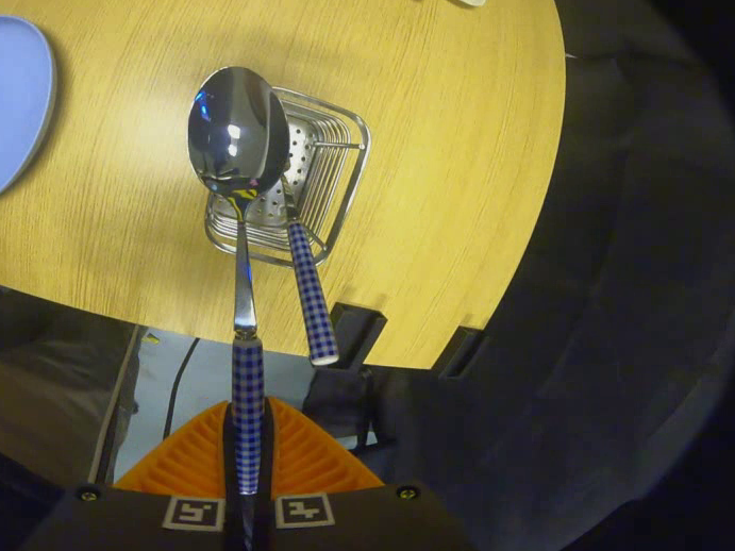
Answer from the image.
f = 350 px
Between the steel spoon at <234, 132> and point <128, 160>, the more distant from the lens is point <128, 160>.
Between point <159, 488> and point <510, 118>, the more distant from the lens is point <510, 118>.
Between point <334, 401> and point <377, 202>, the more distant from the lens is point <334, 401>.
